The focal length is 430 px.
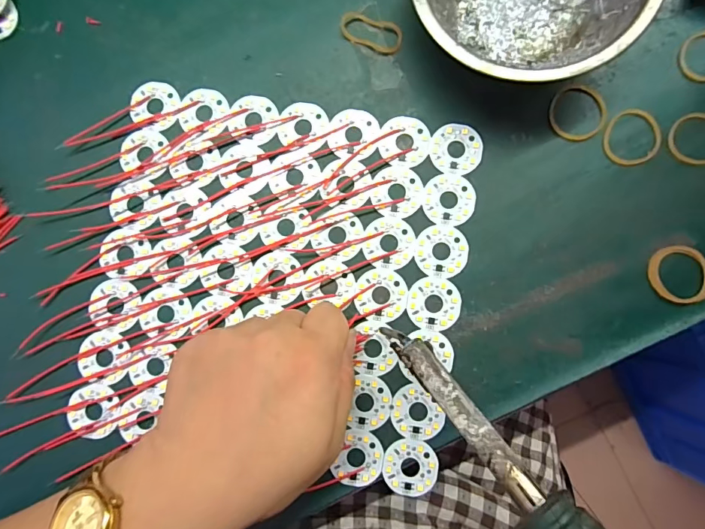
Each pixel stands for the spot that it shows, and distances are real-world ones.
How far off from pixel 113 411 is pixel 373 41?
0.27 meters

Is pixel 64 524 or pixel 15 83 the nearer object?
pixel 64 524

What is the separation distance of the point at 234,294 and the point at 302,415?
0.10 meters

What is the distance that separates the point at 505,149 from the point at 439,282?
0.09 metres

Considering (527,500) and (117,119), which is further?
(117,119)

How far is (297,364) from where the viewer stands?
0.19 meters

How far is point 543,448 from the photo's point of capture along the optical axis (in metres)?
0.36

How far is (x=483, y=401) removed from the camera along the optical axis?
243 millimetres

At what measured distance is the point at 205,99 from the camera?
0.26 meters

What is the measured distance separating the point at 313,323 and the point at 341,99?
0.14 metres

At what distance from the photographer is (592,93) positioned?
25.4cm

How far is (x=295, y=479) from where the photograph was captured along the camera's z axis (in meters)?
0.18

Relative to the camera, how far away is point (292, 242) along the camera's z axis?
253 millimetres

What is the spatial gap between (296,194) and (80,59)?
0.16 metres

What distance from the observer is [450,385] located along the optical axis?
0.20m

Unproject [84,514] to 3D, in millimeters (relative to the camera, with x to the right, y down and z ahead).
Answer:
(-107, 99, 170)

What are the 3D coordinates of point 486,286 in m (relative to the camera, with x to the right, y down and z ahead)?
(0.078, 0.013, 0.248)

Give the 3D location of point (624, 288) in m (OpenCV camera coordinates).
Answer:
(0.157, 0.014, 0.247)

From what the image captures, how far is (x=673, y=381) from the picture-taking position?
78.7cm

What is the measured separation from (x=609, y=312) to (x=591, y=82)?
13.7cm
